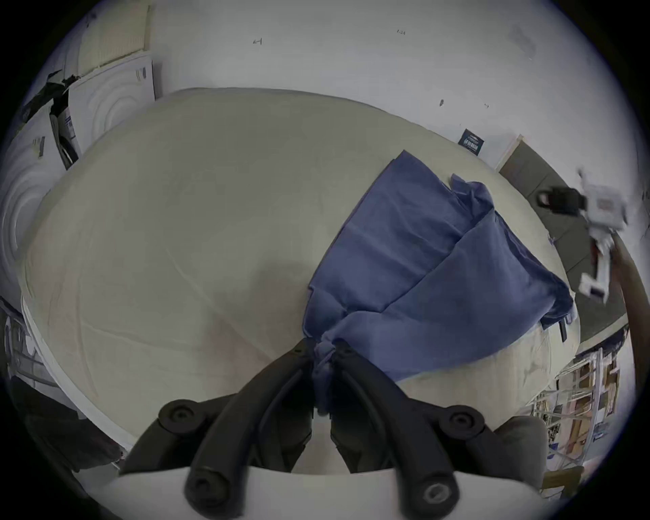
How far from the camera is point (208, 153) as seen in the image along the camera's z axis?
256mm

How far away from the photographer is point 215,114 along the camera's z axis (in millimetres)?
366

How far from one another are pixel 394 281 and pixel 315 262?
0.290ft

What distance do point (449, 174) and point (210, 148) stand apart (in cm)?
56.1

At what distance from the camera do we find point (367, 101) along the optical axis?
0.729 meters

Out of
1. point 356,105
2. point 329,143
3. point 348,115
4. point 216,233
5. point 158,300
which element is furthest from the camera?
point 356,105

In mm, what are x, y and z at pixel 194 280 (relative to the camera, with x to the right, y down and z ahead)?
(-124, 18, 154)

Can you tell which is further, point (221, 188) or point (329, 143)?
point (329, 143)

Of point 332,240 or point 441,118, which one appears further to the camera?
point 441,118

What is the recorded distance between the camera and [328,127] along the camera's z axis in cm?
39.7

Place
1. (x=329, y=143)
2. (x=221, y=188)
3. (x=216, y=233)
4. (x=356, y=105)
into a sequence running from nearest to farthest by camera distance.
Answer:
(x=216, y=233)
(x=221, y=188)
(x=329, y=143)
(x=356, y=105)

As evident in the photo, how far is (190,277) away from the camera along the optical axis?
15.4 centimetres

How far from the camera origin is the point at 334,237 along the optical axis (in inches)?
8.20

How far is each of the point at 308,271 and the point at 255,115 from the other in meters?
0.464

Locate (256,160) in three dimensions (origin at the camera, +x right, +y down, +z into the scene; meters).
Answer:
(-0.108, -0.156, 0.261)

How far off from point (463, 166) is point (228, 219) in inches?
29.47

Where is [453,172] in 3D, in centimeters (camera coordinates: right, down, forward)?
(37.9, -26.2, 44.6)

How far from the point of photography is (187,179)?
0.216 meters

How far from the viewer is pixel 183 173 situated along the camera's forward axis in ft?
0.724

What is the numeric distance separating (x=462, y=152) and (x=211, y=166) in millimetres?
1067

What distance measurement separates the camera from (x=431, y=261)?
0.223 metres

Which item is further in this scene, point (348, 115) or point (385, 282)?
point (348, 115)

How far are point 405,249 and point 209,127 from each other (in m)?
0.469
